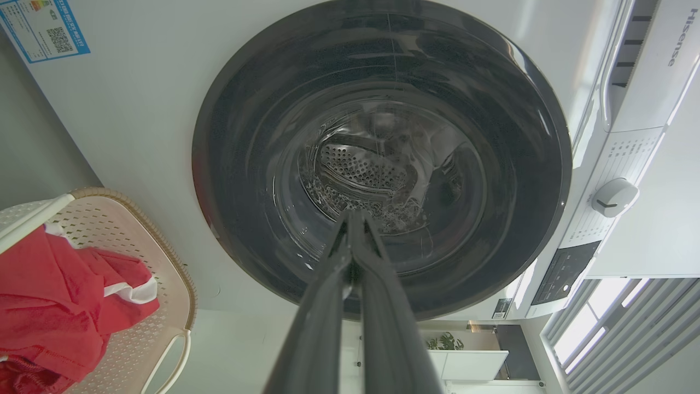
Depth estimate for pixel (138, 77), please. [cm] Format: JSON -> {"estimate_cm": 32.4}
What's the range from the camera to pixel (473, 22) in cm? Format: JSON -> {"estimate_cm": 23.7}
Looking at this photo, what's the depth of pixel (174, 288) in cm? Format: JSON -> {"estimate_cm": 45.7}
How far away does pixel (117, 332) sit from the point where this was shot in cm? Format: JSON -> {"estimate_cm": 42.6}
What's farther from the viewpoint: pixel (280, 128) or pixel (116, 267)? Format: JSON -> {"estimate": "pixel (116, 267)"}
